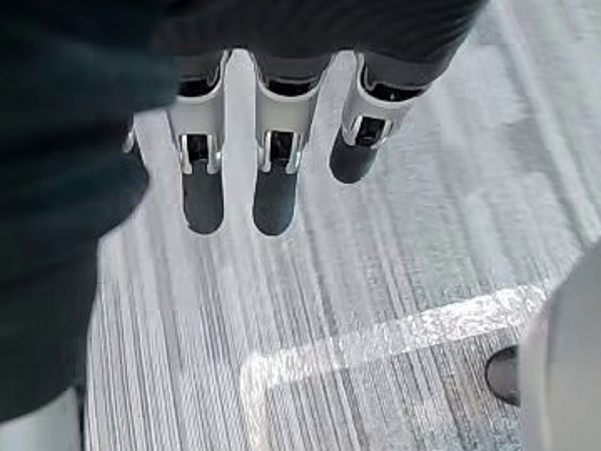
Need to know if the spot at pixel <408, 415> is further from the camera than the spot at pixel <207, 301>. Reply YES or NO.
NO
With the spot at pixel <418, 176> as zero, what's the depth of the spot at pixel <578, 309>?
-44.5 centimetres
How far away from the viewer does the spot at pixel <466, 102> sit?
60.8 centimetres
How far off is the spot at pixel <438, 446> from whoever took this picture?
52.3 centimetres
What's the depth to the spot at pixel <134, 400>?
65.5 centimetres
